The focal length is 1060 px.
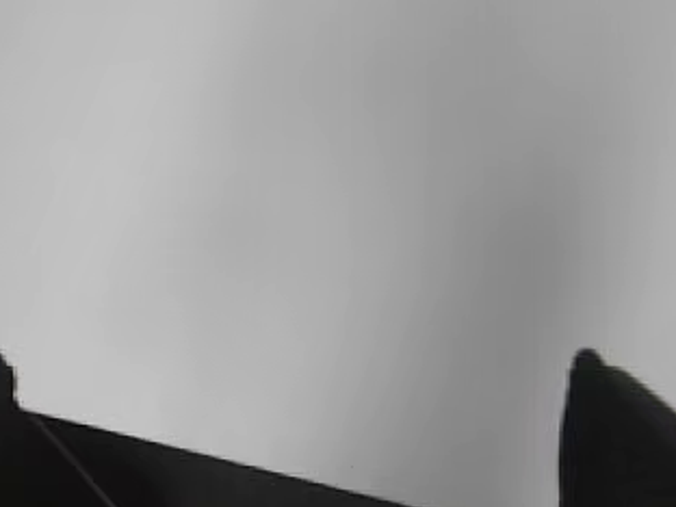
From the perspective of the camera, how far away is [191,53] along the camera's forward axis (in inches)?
13.17

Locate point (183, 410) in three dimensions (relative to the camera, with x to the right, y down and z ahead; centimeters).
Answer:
(-4.9, 5.0, 33.6)

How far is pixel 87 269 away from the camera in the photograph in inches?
13.08

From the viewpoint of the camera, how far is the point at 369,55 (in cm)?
34.0

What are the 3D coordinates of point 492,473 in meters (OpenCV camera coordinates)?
(0.050, 0.071, 0.347)

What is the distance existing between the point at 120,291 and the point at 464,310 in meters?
0.11

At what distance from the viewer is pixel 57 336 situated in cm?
33.1

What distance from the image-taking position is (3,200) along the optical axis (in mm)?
329

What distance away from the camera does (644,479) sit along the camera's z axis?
9.9 centimetres

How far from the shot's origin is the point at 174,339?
0.34 metres

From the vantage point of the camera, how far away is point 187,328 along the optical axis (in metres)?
0.34

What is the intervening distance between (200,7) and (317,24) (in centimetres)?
3.8

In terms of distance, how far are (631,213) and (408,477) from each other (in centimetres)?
11.2

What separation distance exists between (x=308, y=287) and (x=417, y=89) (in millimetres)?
73

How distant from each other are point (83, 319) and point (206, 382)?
0.143ft

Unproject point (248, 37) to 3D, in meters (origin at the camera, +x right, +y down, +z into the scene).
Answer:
(-0.029, -0.069, 0.336)

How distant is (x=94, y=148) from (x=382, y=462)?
0.14m

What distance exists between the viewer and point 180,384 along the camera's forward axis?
33.5 cm
